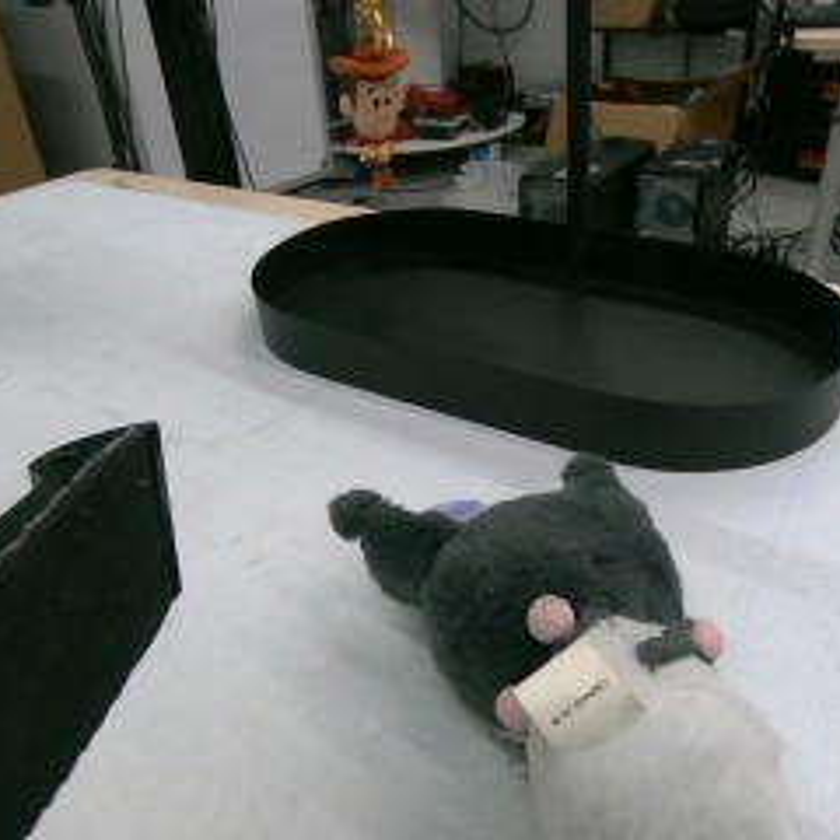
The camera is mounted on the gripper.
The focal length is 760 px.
Which of the image's two halves, left or right, should you print if you want the small paper tag @ <579, 698> out of the print? Answer: Left
In normalised coordinates running from -1 at the left edge to +1 at the right edge, is the grey plush toy's horizontal coordinate negative or positive? Answer: Positive
Which of the small paper tag @ <579, 698> or the grey plush toy has the larger y coordinate if y increases upward in the image? Answer: The grey plush toy
Of the two sideways gaps around the grey plush toy, is the gap to the left border the smaller one? Answer: No
